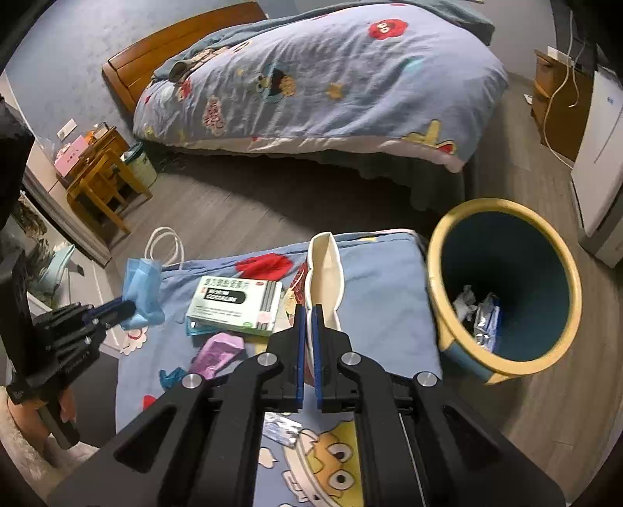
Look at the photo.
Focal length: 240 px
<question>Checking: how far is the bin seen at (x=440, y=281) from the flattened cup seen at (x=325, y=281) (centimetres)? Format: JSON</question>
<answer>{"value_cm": 17.8}</answer>
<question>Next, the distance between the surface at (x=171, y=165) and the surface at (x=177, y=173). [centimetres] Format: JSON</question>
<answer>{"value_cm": 22.1}</answer>
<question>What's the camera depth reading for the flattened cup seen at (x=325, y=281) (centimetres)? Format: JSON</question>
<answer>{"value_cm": 13.8}</answer>
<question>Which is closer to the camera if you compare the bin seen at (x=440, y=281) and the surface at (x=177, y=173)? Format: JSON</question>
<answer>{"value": "bin seen at (x=440, y=281)"}</answer>
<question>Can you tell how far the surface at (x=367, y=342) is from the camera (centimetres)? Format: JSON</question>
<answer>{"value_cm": 25.9}</answer>
